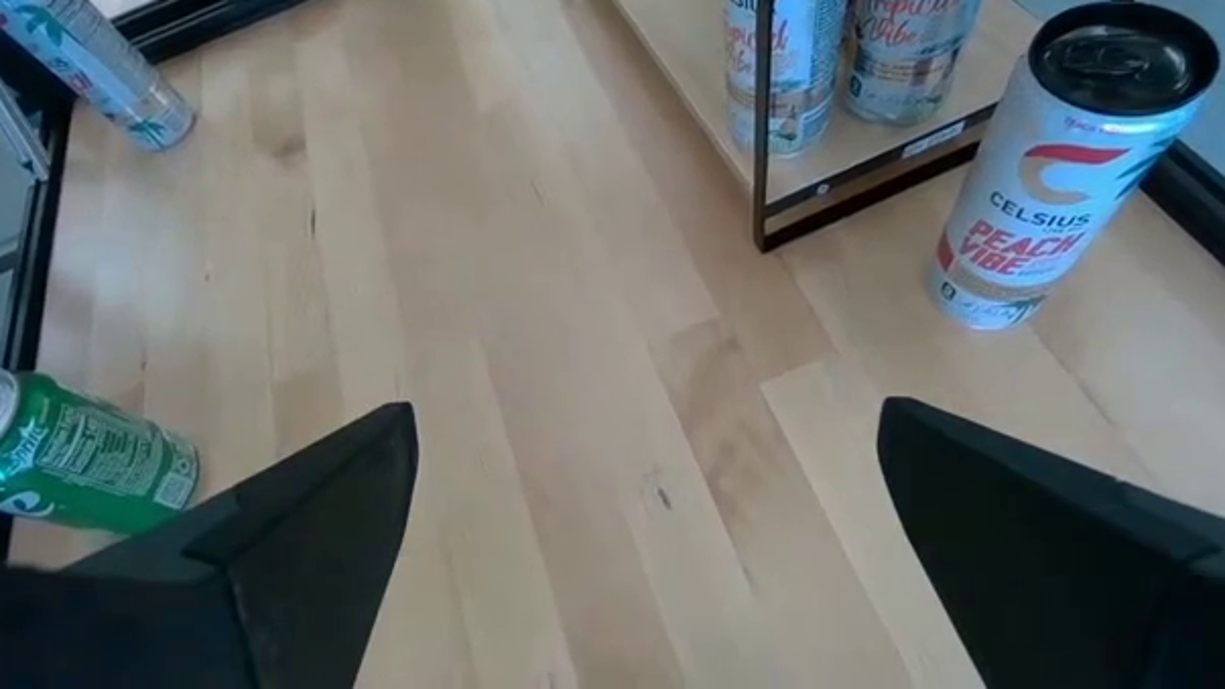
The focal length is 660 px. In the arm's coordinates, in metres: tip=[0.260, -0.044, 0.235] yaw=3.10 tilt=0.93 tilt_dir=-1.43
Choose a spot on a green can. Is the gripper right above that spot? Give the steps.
Green can: pixel (45, 456)
Going straight down, the gripper lands at: (724, 623)
Gap right in the picture ≈ -0.307 m
Gap up in the picture ≈ 0.065 m
Picture right, in the arm's axes = (cos(yaw), sin(yaw)) = (cos(3.10), sin(3.10)) = (-0.999, 0.042)
Picture up, in the arm's axes = (-sin(yaw), cos(yaw)) = (-0.042, -0.999)
Move = gap right × picture right + gap up × picture up = -0.307 × (-0.999, 0.042) + 0.065 × (-0.042, -0.999) = (0.304, -0.078) m
New position = tip + move = (0.260, -0.044) + (0.304, -0.078) = (0.564, -0.122) m
Distance to move = √(0.304² + (-0.078)²) = 0.314 m
Lined up (within 0.02 m)? 0.314 ≥ 0.02, so no
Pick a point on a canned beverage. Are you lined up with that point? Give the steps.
Canned beverage: pixel (1116, 72)
Going straight down, the gripper lands at: (724, 623)
Gap right in the picture ≈ 0.156 m
Gap up in the picture ≈ 0.151 m
Picture right, in the arm's axes = (cos(yaw), sin(yaw)) = (cos(3.10), sin(3.10)) = (-0.999, 0.042)
Picture up, in the arm's axes = (-sin(yaw), cos(yaw)) = (-0.042, -0.999)
Move = gap right × picture right + gap up × picture up = 0.156 × (-0.999, 0.042) + 0.151 × (-0.042, -0.999) = (-0.162, -0.144) m
New position = tip + move = (0.260, -0.044) + (-0.162, -0.144) = (0.098, -0.188) m
Distance to move = √((-0.162)² + (-0.144)²) = 0.217 m
Lined up (within 0.02 m)? 0.217 ≥ 0.02, so no
